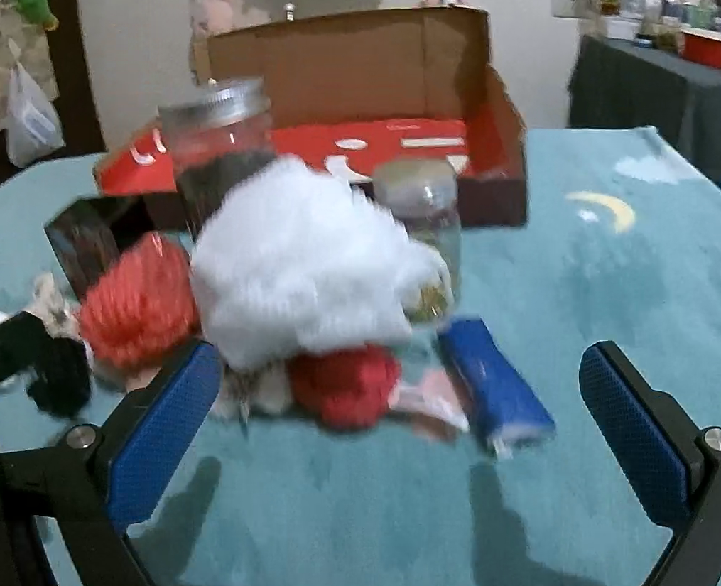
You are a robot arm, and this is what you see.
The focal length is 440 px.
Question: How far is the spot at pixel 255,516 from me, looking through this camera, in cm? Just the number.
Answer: 15.2

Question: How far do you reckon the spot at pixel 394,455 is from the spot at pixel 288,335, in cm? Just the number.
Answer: 6.8

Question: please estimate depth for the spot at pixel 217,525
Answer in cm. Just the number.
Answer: 14.9

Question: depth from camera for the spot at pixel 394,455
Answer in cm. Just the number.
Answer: 17.0

